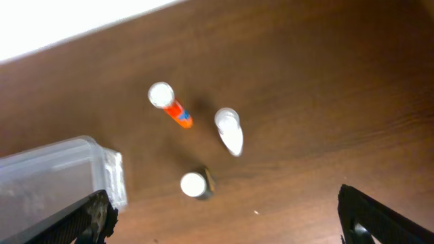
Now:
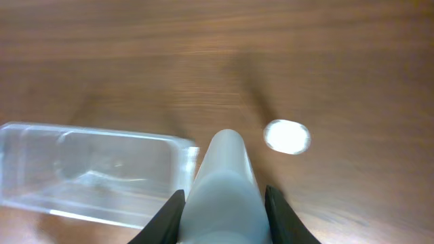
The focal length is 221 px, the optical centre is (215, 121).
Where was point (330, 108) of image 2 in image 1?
[220, 87]
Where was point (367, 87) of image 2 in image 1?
[240, 65]
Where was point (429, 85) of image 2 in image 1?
[279, 52]
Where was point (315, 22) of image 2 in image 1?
[191, 35]
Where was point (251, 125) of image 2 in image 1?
[166, 121]
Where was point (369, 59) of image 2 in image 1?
[235, 47]
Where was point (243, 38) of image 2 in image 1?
[143, 61]
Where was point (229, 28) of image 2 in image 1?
[131, 57]
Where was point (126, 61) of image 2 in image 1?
[50, 106]
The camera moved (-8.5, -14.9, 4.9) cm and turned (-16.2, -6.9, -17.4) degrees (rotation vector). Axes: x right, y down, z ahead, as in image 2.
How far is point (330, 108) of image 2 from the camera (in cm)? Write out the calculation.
Same point in image 1: (220, 87)
Lens distortion: small
With the camera's turn undone = (220, 87) rotated by (16.2, 6.9, 17.4) degrees = (269, 26)
Shift in y = 26 - 108 = -82 px
Pixels from centre = 26 - 121 = -95 px
Depth = (focal length * move down - pixels from centre * move ahead) / shift = (221 * (-14.9) - (-95) * 4.9) / (-82) = (-3292.9 - (-465.5)) / (-82) = -2827.4 / (-82) = 34.5 cm
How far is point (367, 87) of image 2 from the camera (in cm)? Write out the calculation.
Same point in image 1: (240, 65)
Lens distortion: small
With the camera's turn undone = (240, 65) rotated by (16.2, 6.9, 17.4) degrees = (300, 6)
Shift in y = 6 - 87 = -81 px
Pixels from centre = 6 - 121 = -115 px
Depth = (focal length * move down - pixels from centre * move ahead) / shift = (221 * (-14.9) - (-115) * 4.9) / (-81) = (-3292.9 - (-563.5)) / (-81) = -2729.4 / (-81) = 33.7 cm
